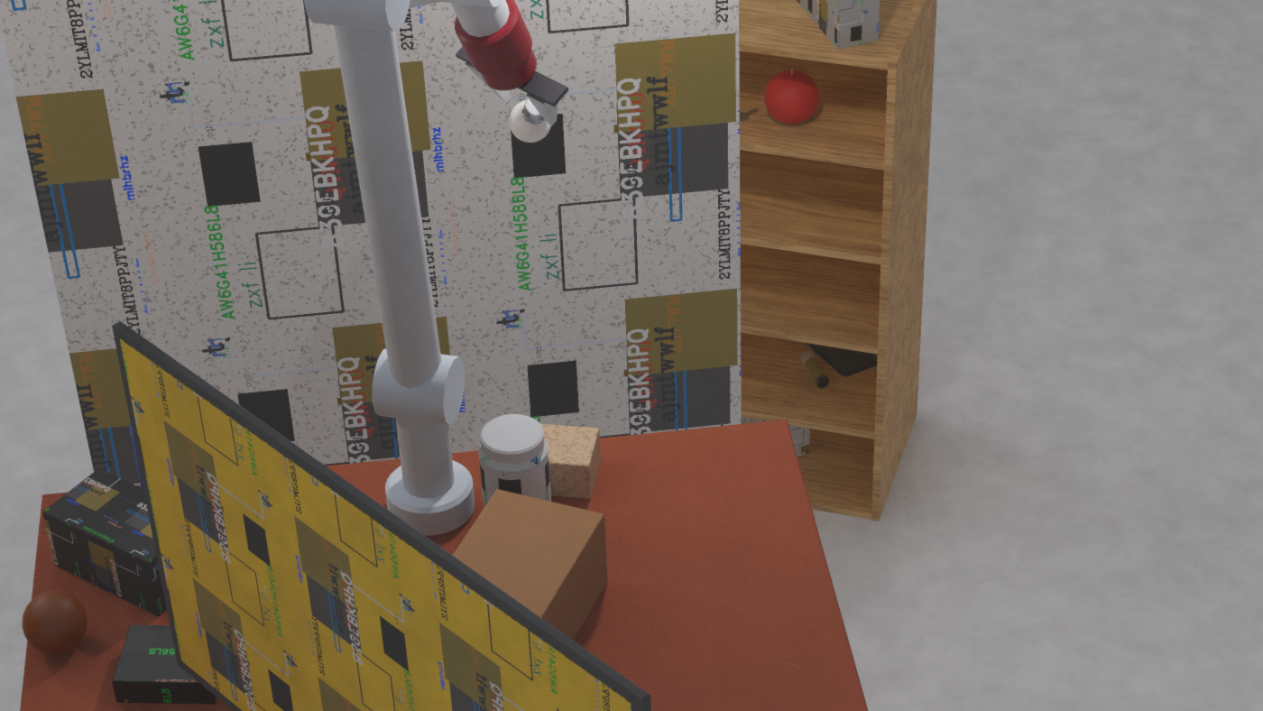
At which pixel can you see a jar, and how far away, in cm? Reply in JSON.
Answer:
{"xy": [514, 457], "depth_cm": 227.3}

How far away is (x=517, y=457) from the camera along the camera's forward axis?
2.274 m

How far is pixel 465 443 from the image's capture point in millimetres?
2895

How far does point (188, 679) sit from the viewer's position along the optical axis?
2159 millimetres

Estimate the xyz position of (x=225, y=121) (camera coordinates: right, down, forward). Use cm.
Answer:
(-42.4, -24.4, 260.1)

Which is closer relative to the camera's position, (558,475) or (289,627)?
(289,627)

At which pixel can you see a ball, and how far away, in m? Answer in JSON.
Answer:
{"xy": [54, 622], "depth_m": 2.193}

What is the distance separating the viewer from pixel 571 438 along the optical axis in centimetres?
238.6

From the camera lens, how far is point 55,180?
8.591ft

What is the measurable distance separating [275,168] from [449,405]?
0.496 meters

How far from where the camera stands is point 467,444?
114.04 inches

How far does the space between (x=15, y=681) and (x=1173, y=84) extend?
2450 mm

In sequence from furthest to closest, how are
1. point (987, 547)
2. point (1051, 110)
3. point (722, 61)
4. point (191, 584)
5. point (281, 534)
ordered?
point (1051, 110)
point (987, 547)
point (722, 61)
point (191, 584)
point (281, 534)

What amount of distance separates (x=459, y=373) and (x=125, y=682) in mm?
407

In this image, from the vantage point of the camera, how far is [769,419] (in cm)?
369.6

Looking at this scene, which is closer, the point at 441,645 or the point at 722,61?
the point at 441,645

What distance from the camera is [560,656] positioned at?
160.7 centimetres

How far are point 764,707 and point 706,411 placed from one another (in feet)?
2.625

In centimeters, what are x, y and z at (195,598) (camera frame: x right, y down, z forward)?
(-35.2, 19.6, 201.4)
